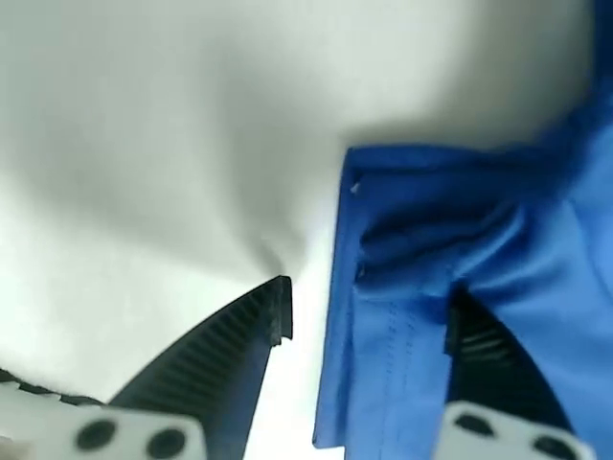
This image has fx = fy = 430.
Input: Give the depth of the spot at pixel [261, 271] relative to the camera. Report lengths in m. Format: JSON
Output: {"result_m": 0.110}
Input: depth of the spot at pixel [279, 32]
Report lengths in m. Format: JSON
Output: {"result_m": 0.079}
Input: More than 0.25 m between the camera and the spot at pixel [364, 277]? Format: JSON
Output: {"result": false}
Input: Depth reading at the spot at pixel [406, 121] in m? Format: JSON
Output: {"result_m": 0.084}
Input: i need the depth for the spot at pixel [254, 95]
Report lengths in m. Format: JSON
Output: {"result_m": 0.086}
